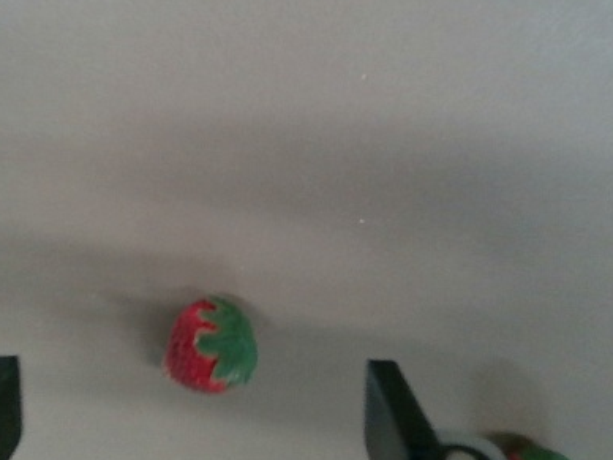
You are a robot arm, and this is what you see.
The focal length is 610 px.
After going 10 millimeters forward, am I still short of the strawberry?
1: No
2: Yes
2: Yes

